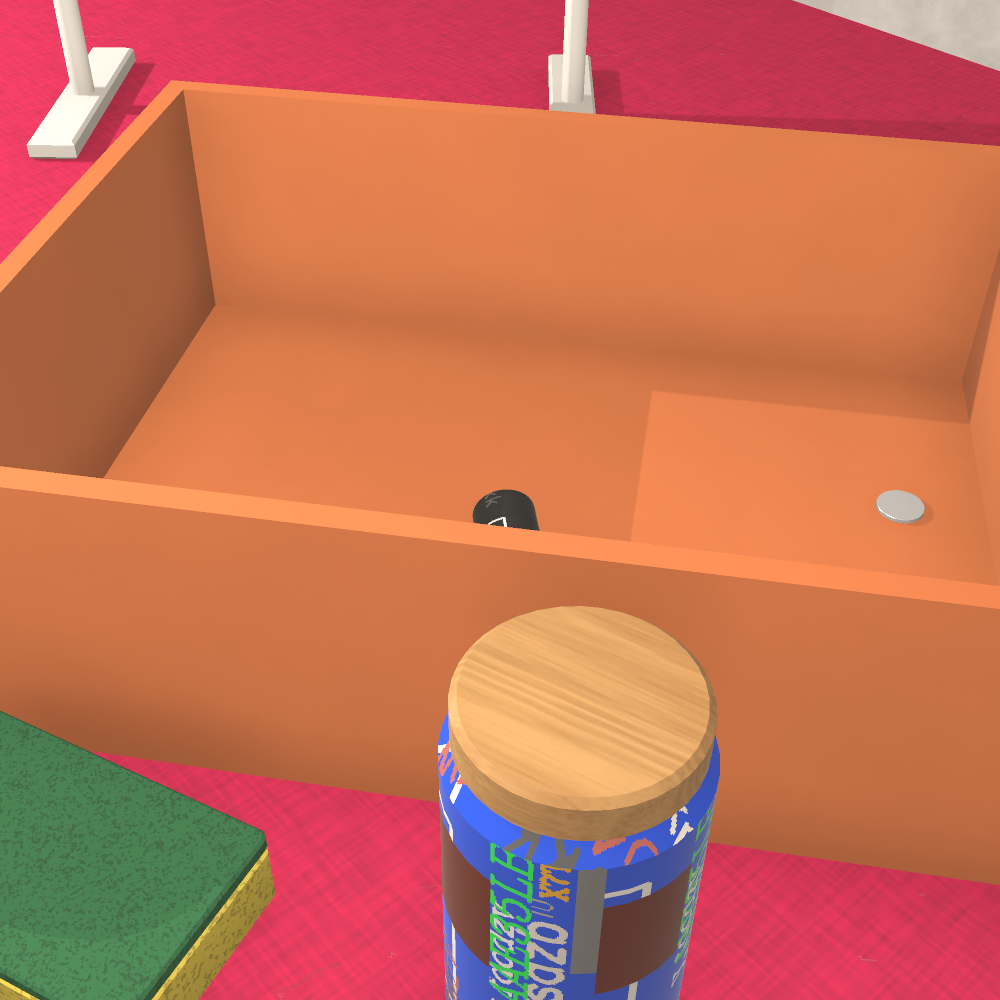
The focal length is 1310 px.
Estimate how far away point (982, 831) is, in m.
0.411
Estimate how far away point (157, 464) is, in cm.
58.5
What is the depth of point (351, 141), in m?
0.617
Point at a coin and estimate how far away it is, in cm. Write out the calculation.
Position in the image: (900, 506)
Endpoints: (876, 506), (924, 506)
Apparent size = 924 - 876 = 48 px
Physical size: about 2.1 cm
Depth = focal length * physical size / apparent size = 1310 * 2.1 / 48 = 57.3 cm
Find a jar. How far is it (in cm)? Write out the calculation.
Position in the image: (574, 808)
Endpoints: (440, 803), (714, 803)
Apparent size = 714 - 440 = 274 px
Physical size: about 6.5 cm
Depth = focal length * physical size / apparent size = 1310 * 6.5 / 274 = 31.1 cm
